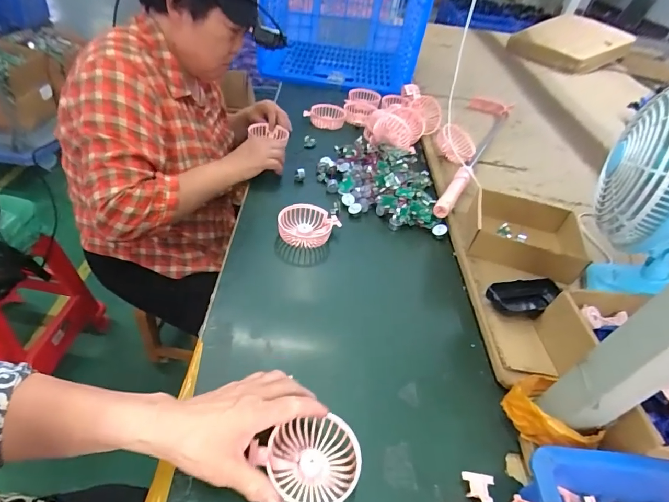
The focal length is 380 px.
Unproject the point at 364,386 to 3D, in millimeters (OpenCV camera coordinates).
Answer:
(35, 167, 472)

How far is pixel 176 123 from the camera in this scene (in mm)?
706

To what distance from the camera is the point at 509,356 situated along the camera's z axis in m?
0.490

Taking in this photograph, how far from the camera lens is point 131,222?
2.023 ft

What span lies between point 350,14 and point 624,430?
1.533 metres

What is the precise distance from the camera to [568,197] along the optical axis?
0.821 metres

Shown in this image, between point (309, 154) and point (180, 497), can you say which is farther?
point (309, 154)

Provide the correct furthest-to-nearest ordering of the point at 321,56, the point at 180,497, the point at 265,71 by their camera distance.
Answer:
the point at 321,56
the point at 265,71
the point at 180,497

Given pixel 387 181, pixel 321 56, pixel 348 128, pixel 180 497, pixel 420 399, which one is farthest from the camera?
pixel 321 56

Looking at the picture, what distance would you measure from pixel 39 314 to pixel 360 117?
1.213m

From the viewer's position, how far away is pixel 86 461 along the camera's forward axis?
0.486m

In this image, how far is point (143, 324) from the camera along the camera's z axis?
116.5 centimetres

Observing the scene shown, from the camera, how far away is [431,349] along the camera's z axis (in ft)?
1.707

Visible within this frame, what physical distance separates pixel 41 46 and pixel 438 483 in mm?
2294

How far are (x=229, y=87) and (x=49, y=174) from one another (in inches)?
35.96

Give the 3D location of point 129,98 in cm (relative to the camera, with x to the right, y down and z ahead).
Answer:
(-34.1, -25.2, 61.6)

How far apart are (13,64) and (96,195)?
1515 mm

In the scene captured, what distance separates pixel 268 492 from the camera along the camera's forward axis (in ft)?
1.080

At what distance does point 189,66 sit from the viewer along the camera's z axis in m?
0.740

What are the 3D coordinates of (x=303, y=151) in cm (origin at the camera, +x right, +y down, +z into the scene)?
(-7.2, -21.8, 85.6)

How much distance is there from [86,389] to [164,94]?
530mm

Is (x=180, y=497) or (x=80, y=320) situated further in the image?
(x=80, y=320)

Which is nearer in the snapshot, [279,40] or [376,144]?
[279,40]
